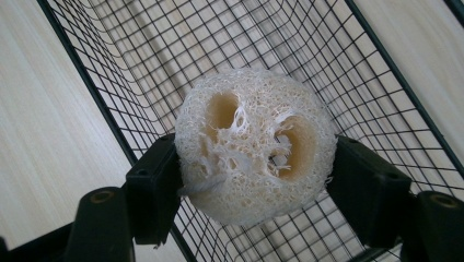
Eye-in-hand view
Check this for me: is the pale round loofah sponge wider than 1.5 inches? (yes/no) Yes.
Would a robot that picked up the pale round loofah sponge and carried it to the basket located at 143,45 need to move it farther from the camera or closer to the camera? farther
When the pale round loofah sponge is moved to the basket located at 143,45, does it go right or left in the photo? left
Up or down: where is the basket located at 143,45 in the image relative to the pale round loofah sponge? up
